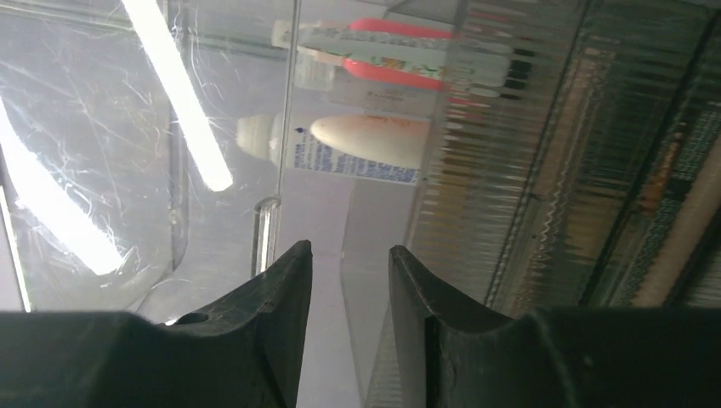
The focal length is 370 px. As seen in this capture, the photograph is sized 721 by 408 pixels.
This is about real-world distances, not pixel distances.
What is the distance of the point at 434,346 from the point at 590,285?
0.166m

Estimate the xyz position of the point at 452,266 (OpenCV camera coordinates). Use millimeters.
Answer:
(47, 28, 178)

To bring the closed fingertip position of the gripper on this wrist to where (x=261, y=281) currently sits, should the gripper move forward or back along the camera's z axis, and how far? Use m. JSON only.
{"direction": "back", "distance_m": 0.048}

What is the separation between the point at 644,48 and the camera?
0.145 metres

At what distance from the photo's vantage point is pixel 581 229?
0.572 ft

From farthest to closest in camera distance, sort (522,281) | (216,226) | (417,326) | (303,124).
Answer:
(216,226)
(303,124)
(522,281)
(417,326)

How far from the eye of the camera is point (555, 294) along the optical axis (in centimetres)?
18.9

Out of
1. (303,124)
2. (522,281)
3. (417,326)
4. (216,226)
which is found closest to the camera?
(417,326)

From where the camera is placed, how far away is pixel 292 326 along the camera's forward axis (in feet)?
0.332

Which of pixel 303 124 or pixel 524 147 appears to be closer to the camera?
pixel 524 147

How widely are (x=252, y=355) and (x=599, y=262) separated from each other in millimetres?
184

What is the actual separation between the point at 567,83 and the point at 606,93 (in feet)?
0.059

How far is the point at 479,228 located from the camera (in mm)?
171

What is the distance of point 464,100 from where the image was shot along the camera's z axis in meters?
0.150

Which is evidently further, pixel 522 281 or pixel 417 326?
pixel 522 281

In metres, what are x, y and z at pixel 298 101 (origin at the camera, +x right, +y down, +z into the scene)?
(-0.040, -0.075, 0.259)

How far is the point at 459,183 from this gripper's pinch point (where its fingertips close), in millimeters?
58

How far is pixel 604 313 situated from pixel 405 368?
70 millimetres

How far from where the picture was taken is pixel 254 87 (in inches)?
11.15

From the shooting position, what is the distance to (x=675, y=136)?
159 mm

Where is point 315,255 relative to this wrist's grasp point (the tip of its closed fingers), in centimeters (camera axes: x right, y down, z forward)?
(-3.5, 2.7, 20.4)

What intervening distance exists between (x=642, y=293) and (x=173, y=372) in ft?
0.750

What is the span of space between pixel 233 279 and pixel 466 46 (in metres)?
0.287

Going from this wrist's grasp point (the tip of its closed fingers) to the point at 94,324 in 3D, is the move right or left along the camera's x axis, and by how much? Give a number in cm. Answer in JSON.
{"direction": "left", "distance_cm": 2.1}

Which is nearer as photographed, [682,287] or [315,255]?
[682,287]

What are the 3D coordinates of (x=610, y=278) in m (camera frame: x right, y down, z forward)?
(0.130, 0.036, 0.187)

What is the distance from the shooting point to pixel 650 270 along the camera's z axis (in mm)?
186
